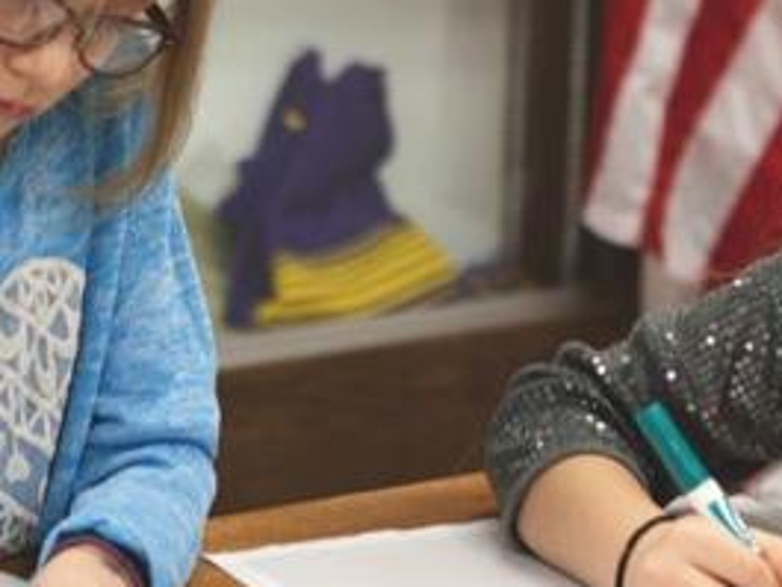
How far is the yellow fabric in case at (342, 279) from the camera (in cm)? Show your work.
Endpoints: (251, 322), (454, 262)
Real size ≈ 28.9 cm
Size in pixels = sqrt((454 - 251)^2 + (322 - 262)^2) = 212 px
Focal length ≈ 2890 px
Depth = focal length * real size / size in pixels = 2890 * 28.9 / 212 = 394.0 cm
